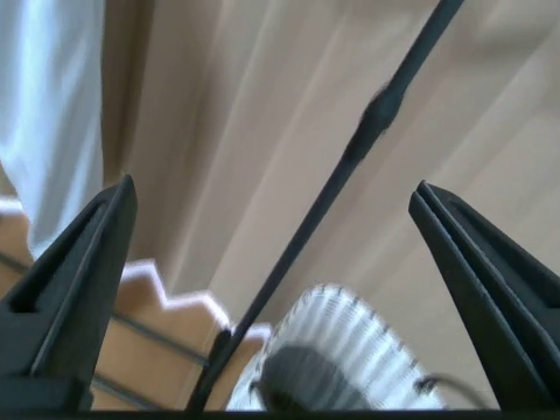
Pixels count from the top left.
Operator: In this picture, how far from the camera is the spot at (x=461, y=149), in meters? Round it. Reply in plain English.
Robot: The camera is 0.77 m from the spot at (x=461, y=149).
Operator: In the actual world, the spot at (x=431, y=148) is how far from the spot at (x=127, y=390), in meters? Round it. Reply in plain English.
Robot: About 0.87 m, straight-line.
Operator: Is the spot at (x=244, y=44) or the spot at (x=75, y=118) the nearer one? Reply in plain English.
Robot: The spot at (x=75, y=118) sits closer.
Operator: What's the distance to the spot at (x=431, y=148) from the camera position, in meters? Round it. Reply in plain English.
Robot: 0.77 m, roughly.
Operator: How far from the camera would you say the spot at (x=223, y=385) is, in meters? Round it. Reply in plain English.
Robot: Estimated at 0.98 m.
